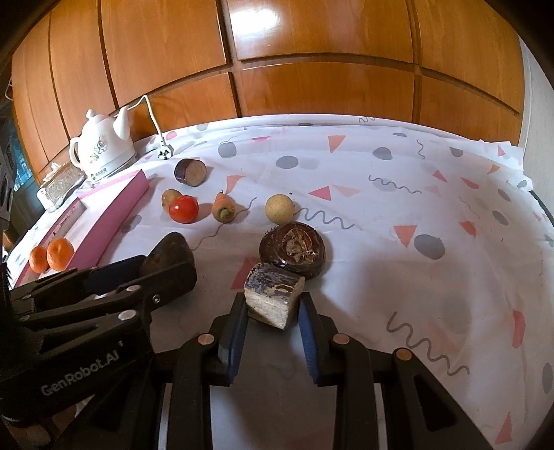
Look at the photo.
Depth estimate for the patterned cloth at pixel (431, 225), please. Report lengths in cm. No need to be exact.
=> approximately 16 cm
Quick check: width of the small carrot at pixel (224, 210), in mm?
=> approximately 24 mm
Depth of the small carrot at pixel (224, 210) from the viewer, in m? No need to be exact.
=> approximately 0.18 m
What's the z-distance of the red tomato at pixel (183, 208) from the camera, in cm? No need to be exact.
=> approximately 19 cm
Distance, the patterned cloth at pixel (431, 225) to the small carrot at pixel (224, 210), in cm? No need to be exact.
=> approximately 19 cm
